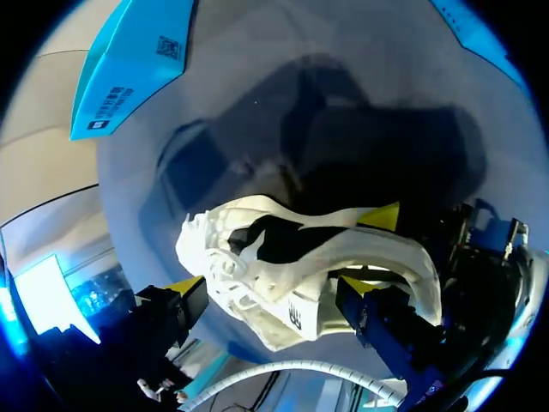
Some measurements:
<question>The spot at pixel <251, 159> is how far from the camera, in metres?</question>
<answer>0.20 m</answer>
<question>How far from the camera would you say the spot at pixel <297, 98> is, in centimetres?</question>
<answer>16 cm</answer>
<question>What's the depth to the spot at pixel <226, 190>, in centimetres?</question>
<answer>22 cm</answer>
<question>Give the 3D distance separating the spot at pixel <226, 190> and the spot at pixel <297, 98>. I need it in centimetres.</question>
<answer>14 cm</answer>
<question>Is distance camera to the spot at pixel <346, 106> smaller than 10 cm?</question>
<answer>Nope</answer>
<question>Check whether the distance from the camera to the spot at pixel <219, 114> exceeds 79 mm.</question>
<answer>Yep</answer>
